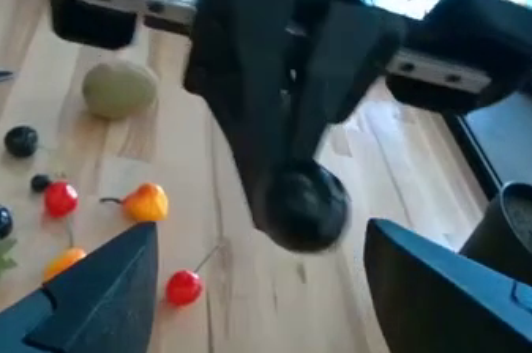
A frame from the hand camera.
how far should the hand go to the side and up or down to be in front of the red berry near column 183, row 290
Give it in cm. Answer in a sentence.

The gripper is lined up with the red berry near column 183, row 290 once it moves 3.8 centimetres left and 15.0 centimetres down.

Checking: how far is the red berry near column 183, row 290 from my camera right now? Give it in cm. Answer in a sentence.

From where the picture was taken, the red berry near column 183, row 290 is about 34.9 centimetres away.

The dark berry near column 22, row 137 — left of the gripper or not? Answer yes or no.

Yes.

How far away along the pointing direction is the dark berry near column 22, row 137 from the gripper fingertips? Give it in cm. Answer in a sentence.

Ignoring sideways offset, the dark berry near column 22, row 137 is ahead of the fingertips along the approach axis by 27.3 centimetres.

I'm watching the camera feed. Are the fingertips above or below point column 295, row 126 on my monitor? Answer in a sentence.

In the photo, the fingertips are below point column 295, row 126.

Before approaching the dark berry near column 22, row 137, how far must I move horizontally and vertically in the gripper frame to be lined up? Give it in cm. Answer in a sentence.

Aligning the claw with the dark berry near column 22, row 137 in gripper coordinates takes 16.3 centimetres left and 6.5 centimetres down.

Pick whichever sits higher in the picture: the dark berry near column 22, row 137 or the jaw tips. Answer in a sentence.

In the picture, the dark berry near column 22, row 137 appears higher than the jaw tips.

